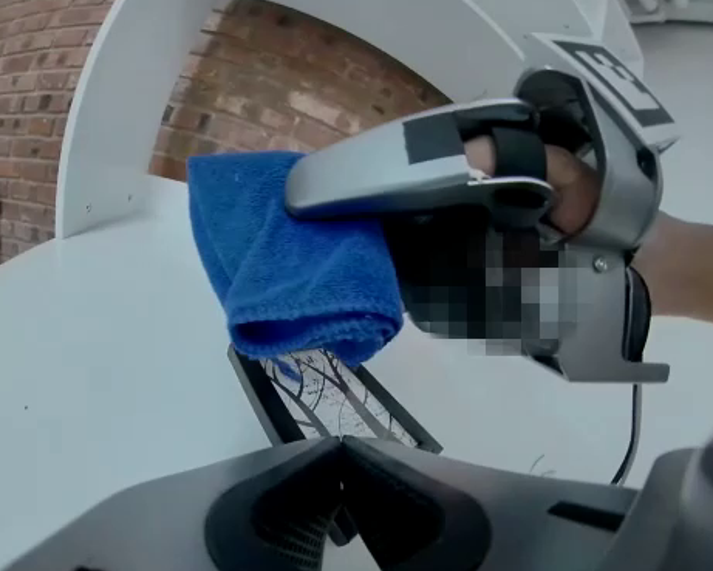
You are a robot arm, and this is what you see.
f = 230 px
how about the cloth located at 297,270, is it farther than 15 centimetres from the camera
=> No.
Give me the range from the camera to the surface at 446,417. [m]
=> About 0.229 metres.
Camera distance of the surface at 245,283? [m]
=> About 0.103 metres.
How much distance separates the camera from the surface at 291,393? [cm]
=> About 15.3 centimetres.
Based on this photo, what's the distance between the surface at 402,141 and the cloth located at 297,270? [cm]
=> About 7.3 centimetres.
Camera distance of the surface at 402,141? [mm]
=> About 95 millimetres.
